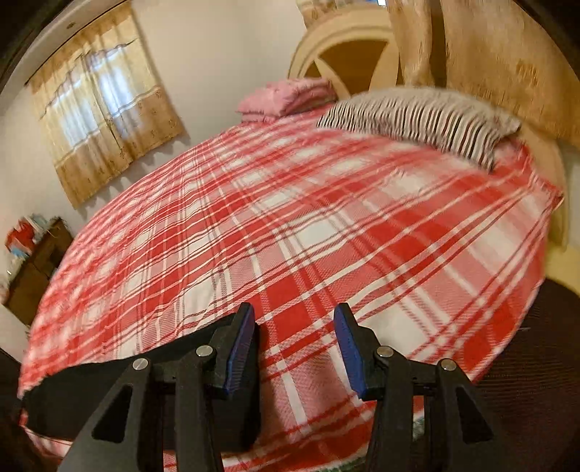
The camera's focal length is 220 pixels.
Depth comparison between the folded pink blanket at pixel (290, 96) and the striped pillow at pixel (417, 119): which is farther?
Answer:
folded pink blanket
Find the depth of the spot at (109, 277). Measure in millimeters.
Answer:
427
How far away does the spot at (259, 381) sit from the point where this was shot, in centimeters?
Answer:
15.2
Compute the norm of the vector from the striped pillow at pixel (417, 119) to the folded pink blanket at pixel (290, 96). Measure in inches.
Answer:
29.2
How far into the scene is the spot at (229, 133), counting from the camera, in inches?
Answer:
45.2
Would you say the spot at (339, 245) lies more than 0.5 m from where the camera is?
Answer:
no
